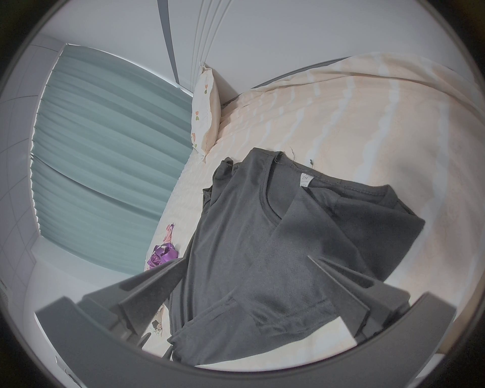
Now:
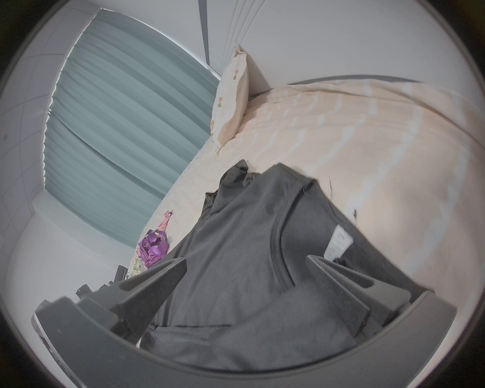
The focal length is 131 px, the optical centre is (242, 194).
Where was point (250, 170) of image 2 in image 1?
[235, 162]
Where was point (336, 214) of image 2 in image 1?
[299, 167]
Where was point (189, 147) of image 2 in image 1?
[175, 164]
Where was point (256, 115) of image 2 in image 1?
[231, 120]
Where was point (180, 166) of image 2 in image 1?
[170, 184]
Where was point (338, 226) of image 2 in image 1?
[302, 174]
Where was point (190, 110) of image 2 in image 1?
[168, 129]
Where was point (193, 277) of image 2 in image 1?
[207, 261]
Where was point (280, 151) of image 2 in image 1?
[255, 142]
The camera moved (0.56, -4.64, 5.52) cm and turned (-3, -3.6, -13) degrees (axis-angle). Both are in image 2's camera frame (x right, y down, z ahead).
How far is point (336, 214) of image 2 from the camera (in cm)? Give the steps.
In image 1: (299, 167)
Lens distortion: too large to triangulate
Depth ≈ 11.3 cm
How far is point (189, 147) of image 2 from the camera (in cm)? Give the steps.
In image 1: (175, 164)
Lens distortion: too large to triangulate
Depth ≈ 142.8 cm
